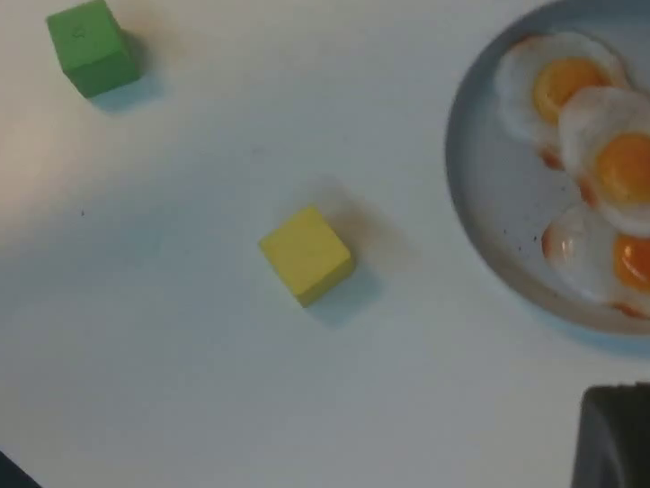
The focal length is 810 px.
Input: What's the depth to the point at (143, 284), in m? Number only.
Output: 0.471
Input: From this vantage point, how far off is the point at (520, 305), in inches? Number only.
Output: 18.2
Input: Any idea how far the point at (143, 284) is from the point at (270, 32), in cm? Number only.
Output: 17.5
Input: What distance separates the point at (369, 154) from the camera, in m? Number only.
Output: 0.487
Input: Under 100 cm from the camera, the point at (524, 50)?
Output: yes
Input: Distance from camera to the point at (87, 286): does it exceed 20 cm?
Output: yes
